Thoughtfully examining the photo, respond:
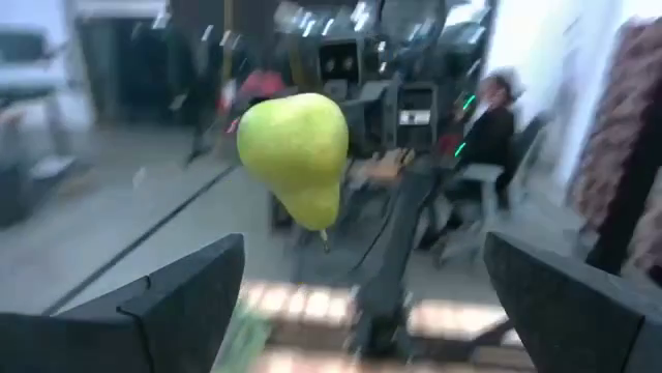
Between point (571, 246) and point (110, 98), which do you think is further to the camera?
point (110, 98)

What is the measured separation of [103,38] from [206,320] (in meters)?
5.576

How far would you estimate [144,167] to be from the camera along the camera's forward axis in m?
4.173

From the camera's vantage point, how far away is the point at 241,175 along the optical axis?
4.088 meters

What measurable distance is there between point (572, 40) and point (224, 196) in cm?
420.3

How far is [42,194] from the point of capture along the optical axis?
319.6 centimetres

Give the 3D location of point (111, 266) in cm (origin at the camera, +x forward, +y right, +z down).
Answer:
(231.6, -155.6, 53.6)

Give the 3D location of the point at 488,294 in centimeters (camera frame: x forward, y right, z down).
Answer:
(218.8, 101.5, 68.8)

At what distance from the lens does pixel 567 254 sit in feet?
8.635

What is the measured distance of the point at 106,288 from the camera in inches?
83.13

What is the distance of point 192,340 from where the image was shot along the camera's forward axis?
2.99 inches

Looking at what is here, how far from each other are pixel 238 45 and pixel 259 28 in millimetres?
344

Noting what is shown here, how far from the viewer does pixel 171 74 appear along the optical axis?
447.7 cm

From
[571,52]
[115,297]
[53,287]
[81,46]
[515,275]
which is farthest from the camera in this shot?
[81,46]

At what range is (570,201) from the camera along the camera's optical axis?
2804 millimetres

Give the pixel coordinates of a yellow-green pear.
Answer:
(295, 155)

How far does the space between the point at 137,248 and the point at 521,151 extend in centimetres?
281.4

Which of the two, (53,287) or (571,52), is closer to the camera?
(53,287)
